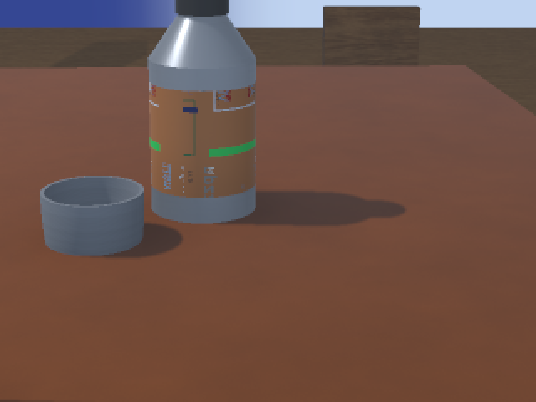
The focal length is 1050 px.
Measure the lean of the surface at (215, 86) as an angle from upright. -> 1 deg.
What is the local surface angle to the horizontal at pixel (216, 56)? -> 55 deg.
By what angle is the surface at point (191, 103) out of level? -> 90 deg.
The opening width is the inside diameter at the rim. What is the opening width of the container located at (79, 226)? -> 0.05 m.
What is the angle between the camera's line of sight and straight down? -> 72 deg.
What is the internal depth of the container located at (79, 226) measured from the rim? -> 0.02 m.
